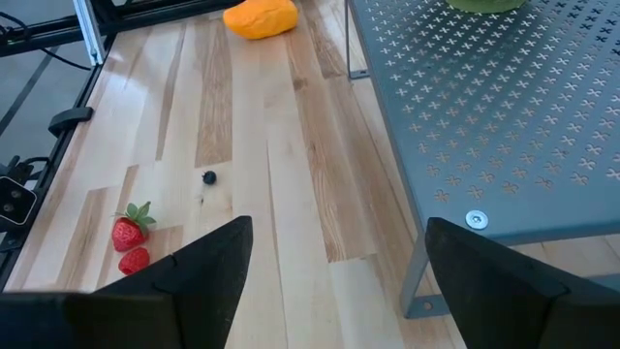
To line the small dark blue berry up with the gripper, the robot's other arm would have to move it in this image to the right.
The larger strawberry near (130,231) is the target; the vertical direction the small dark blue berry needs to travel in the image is down.
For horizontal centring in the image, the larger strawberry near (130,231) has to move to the right.
